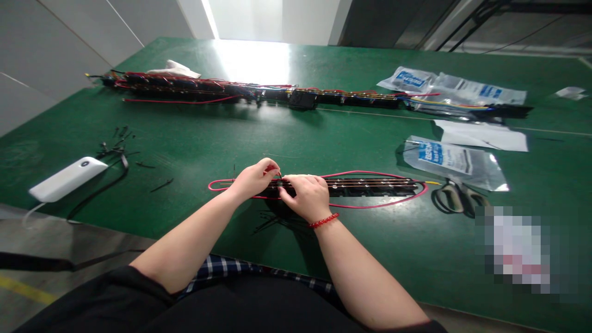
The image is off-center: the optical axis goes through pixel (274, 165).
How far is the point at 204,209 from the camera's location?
0.848 ft

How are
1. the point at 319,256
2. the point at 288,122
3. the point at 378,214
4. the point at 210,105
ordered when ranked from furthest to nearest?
the point at 210,105
the point at 288,122
the point at 378,214
the point at 319,256

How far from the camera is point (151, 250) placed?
0.735ft

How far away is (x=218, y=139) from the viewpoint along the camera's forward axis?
47.5 cm

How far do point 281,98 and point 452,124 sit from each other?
0.57 m

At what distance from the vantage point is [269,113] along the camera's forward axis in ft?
1.75

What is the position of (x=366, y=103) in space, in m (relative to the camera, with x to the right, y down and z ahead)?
(0.324, -0.291, 0.522)

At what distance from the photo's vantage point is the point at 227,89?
52.5 centimetres

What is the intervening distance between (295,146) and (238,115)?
26.6 centimetres

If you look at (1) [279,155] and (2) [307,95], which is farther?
(2) [307,95]

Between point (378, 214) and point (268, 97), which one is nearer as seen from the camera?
point (378, 214)

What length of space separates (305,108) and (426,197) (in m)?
0.48

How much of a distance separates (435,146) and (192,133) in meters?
0.70

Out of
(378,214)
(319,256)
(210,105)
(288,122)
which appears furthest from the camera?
(210,105)

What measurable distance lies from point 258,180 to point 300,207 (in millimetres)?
108

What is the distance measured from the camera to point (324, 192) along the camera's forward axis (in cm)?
30.6

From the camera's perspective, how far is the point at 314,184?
0.31m

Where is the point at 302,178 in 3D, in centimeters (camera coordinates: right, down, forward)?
(6.0, 3.6, 31.6)

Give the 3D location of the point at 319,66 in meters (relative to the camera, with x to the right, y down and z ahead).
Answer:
(0.199, -0.592, 0.663)

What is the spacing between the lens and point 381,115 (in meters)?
0.51

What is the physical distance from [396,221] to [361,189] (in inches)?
4.42

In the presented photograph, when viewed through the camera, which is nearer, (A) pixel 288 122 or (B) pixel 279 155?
(B) pixel 279 155

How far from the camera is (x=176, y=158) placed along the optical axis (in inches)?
17.40
